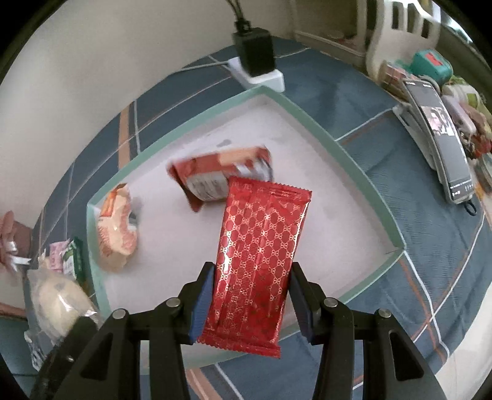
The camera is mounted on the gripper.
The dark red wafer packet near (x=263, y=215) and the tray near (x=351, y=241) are 8.4 centimetres apart.
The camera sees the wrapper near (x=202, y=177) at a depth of 13.8 centimetres.
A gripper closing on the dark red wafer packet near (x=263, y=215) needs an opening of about 4.5 centimetres.
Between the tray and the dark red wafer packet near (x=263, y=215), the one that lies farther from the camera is the tray.
